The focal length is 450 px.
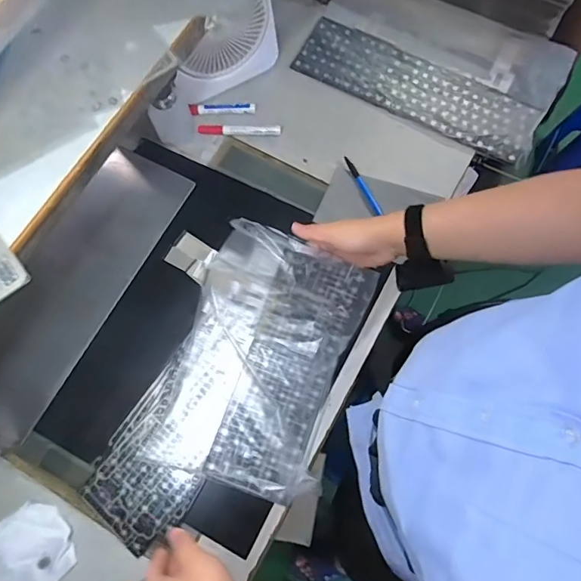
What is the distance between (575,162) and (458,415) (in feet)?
4.476

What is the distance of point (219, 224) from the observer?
0.734m

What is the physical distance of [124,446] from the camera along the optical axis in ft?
2.087

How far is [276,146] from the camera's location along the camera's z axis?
777mm

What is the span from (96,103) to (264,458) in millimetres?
491

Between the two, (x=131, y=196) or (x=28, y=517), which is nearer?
(x=28, y=517)

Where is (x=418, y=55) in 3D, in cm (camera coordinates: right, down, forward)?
(24.0, -43.7, 82.1)

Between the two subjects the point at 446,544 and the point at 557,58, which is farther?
the point at 557,58

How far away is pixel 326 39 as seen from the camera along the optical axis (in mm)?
837

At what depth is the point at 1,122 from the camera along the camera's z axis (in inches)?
19.48

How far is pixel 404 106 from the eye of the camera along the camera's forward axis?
792 millimetres

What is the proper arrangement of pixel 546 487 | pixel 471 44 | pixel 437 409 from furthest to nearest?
pixel 471 44, pixel 437 409, pixel 546 487

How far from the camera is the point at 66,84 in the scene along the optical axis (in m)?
0.512

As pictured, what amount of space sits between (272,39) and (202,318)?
491 mm

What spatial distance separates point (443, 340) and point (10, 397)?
638 mm

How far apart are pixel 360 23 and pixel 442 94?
0.215 meters

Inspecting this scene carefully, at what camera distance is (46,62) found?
0.520m

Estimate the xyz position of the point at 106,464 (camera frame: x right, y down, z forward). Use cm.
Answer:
(-25.6, 24.2, 63.0)

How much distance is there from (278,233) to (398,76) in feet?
1.411

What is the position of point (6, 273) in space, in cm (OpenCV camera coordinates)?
(-28.0, -1.7, 44.9)

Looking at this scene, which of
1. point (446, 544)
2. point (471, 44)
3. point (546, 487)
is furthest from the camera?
point (471, 44)

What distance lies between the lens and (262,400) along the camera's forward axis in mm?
639
